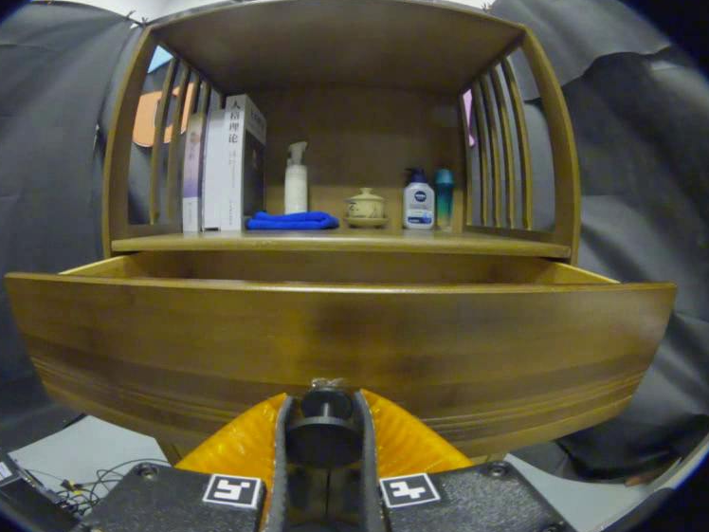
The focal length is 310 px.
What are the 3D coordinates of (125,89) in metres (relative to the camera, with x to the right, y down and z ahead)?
(-0.276, -0.261, 0.229)

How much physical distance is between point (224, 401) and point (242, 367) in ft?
0.099

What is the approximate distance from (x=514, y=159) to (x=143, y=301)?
0.515 m

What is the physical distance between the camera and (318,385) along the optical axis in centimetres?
13.1

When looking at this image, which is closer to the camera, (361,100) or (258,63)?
(258,63)

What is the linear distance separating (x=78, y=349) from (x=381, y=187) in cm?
54.2

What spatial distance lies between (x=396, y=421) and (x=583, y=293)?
130mm

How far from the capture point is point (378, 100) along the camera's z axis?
533mm

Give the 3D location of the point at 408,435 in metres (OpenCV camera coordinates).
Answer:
(0.020, 0.068, 0.091)

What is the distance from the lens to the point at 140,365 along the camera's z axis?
13.0cm

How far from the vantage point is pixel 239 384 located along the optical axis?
0.438 feet

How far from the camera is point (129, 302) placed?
12.4 centimetres

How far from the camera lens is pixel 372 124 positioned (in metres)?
0.543

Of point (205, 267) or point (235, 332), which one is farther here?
point (205, 267)

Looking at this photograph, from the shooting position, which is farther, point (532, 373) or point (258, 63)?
point (258, 63)

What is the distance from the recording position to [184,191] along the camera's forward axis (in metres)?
0.422

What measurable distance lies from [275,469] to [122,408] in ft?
0.493

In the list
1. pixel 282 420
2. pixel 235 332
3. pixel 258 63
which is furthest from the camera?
pixel 258 63

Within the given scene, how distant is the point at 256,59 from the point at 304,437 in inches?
24.47

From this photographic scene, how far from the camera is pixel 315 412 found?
0.355ft

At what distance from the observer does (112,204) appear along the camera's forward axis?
256mm

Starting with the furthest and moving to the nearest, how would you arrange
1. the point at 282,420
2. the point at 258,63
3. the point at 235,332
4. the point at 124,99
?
the point at 258,63, the point at 124,99, the point at 235,332, the point at 282,420

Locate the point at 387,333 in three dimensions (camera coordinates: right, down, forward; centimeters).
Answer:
(1.5, 3.4, 13.2)
